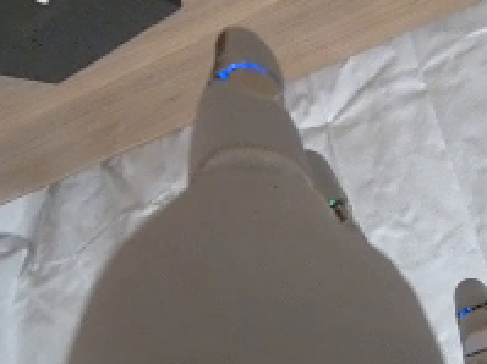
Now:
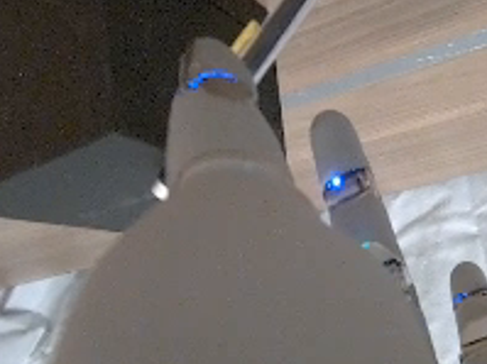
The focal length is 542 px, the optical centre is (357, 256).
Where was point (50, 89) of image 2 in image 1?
out of view
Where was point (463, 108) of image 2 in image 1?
out of view
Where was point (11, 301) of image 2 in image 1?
out of view
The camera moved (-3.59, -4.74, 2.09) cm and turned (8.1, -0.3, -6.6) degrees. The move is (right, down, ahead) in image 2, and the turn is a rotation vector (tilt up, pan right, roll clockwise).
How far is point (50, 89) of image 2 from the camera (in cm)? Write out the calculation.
Same point in image 1: out of view, so can't triangulate
Estimated depth ≈ 16.2 cm
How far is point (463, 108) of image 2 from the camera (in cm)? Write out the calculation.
Same point in image 1: out of view, so can't triangulate
Estimated depth ≈ 38.0 cm
